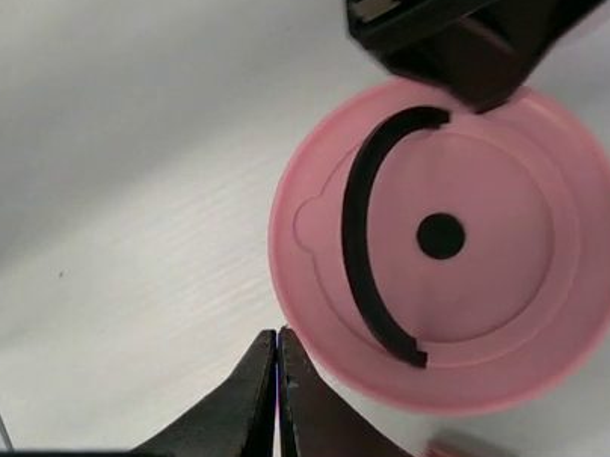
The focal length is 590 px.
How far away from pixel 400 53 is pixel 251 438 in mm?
117

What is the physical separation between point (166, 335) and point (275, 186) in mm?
94

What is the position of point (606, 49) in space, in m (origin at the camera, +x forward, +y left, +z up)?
(0.281, -0.140, 0.083)

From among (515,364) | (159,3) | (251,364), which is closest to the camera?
(251,364)

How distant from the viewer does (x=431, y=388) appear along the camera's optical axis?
202 mm

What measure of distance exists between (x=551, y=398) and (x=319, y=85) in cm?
18.6

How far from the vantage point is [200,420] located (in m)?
0.09

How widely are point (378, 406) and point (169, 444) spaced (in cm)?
21.1

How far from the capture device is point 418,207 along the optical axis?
0.21m

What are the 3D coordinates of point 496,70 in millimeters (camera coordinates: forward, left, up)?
(184, -58, 48)

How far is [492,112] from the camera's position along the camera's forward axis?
0.695ft

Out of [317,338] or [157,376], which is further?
[157,376]

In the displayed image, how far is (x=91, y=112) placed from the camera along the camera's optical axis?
0.33 metres

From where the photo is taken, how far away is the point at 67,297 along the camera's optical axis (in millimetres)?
313

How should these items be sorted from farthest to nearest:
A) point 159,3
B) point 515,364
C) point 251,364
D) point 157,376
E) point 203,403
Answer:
point 159,3, point 157,376, point 515,364, point 251,364, point 203,403

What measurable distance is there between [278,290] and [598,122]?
0.17m

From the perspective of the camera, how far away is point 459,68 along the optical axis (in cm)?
18.1

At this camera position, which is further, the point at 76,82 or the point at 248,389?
the point at 76,82

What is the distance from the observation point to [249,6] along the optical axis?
319 mm

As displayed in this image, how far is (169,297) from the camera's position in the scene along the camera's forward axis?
302mm

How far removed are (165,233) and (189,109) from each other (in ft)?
0.22

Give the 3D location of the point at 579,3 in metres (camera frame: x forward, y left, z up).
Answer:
(0.156, -0.070, 0.058)

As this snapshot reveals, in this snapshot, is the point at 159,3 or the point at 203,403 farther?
the point at 159,3
